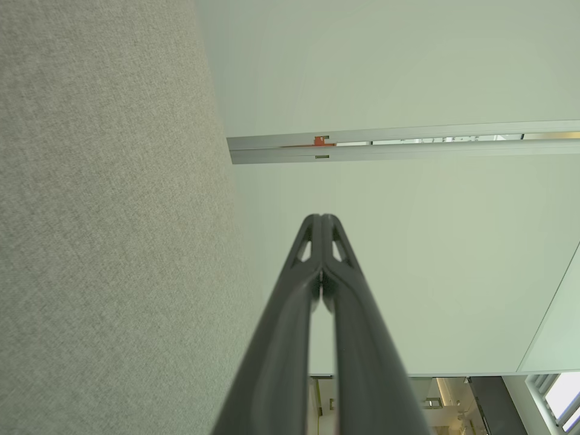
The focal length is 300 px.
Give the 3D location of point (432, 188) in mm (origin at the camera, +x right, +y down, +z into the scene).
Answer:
(370, -76, 733)

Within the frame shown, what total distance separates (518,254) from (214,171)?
894 millimetres

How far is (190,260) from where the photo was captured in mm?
297

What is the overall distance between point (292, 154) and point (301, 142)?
38mm

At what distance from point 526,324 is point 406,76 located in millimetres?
937

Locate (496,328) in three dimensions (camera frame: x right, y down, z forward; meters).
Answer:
(0.715, 0.389, 0.965)

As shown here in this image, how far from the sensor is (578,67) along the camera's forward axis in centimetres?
54.8

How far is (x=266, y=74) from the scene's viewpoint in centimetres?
64.9

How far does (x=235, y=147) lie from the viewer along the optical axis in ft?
2.452

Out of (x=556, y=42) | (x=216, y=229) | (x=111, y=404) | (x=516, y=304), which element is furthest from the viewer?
(x=516, y=304)

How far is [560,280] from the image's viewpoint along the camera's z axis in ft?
2.728

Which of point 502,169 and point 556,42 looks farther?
point 502,169

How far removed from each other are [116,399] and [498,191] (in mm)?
851

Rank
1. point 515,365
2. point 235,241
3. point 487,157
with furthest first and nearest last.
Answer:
point 515,365 > point 487,157 > point 235,241

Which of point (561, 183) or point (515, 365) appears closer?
point (561, 183)

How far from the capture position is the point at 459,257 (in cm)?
83.1

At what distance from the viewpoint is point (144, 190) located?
23.2cm

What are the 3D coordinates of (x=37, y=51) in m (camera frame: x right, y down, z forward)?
(-0.131, -0.086, 0.151)

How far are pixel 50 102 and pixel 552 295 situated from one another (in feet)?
4.063

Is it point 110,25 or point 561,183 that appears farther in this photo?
point 561,183

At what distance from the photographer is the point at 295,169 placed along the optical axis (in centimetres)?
75.8

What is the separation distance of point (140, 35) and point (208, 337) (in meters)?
0.295

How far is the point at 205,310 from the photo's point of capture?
0.327 m
